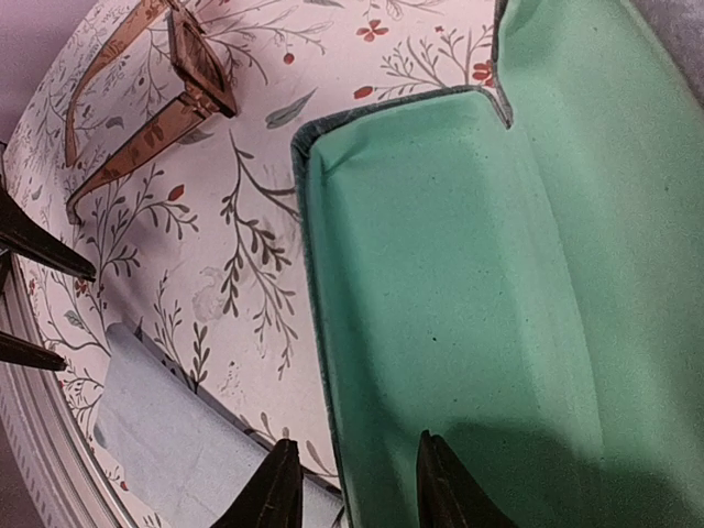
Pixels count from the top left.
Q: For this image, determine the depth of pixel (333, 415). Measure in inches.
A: About 4.1 inches.
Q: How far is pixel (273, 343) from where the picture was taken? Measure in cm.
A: About 13.1 centimeters.
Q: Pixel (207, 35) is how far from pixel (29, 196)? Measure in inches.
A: About 9.4 inches.
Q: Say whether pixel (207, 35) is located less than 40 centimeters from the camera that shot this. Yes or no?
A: Yes.
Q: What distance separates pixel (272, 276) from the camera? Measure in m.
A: About 0.137 meters.
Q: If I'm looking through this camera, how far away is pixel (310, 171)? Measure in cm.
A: About 12.3 centimeters.
